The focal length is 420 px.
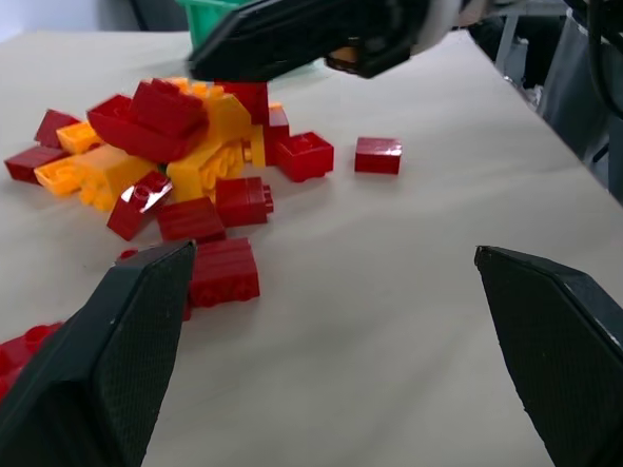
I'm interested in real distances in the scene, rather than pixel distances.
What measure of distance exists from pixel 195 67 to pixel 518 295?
13.5cm

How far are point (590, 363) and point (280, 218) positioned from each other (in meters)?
0.20

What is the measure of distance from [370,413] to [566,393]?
0.300ft

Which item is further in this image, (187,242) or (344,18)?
(344,18)

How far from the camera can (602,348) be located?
0.06m

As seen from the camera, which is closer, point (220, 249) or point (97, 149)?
point (220, 249)

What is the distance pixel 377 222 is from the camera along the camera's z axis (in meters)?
0.25

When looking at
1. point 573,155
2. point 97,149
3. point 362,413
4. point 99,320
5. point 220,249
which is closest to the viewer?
point 99,320

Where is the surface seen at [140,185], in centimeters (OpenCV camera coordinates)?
(-9.7, -2.8, 23.5)

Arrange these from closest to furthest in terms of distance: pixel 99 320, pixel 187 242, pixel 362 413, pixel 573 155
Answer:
pixel 99 320 < pixel 187 242 < pixel 362 413 < pixel 573 155

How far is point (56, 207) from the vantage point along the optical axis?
0.856ft

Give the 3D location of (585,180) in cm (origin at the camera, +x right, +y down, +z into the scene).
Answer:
(19.7, -3.8, 29.8)

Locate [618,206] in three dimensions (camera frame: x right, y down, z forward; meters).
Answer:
(0.201, -0.018, 0.271)

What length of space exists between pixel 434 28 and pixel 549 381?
0.17 metres

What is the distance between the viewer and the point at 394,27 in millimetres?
187

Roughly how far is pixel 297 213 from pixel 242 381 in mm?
121

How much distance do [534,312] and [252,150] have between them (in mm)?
244

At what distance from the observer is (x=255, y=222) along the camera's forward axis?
9.66 inches

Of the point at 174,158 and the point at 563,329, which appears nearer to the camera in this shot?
the point at 563,329

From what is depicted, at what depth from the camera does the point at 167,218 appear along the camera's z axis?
225 millimetres

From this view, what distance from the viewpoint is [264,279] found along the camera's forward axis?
0.690 ft

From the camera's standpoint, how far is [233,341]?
180 millimetres

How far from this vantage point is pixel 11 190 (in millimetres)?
278
